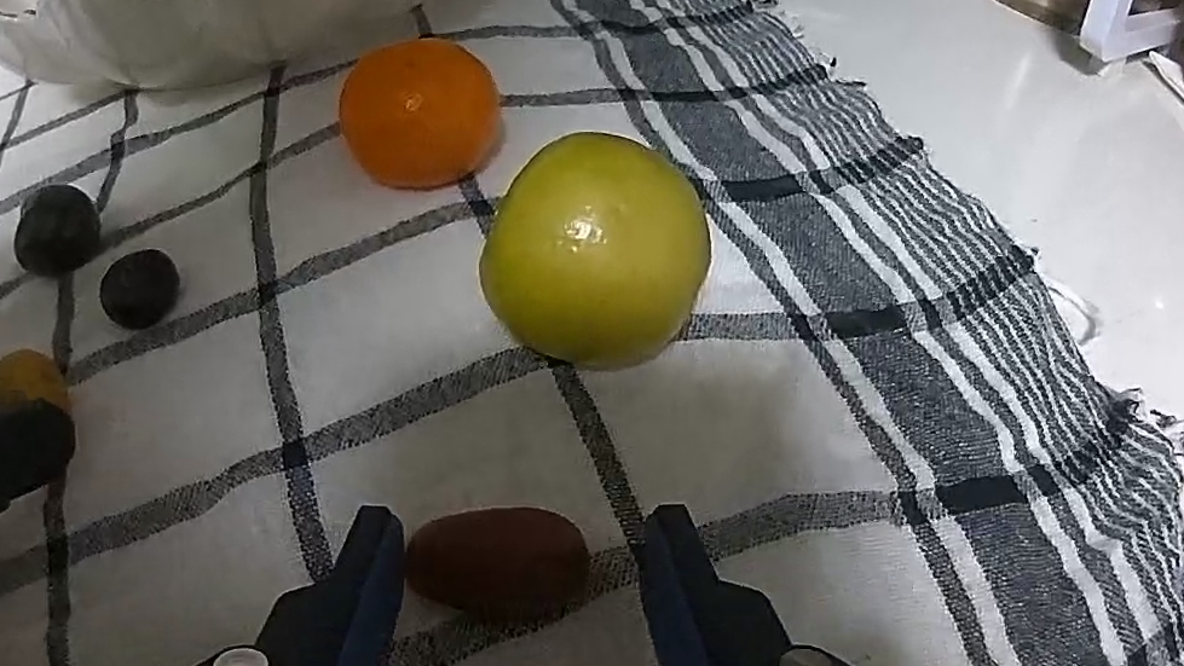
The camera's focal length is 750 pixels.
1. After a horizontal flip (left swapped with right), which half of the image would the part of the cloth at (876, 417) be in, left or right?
Left.
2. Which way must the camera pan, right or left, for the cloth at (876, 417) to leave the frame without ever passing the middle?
Left.
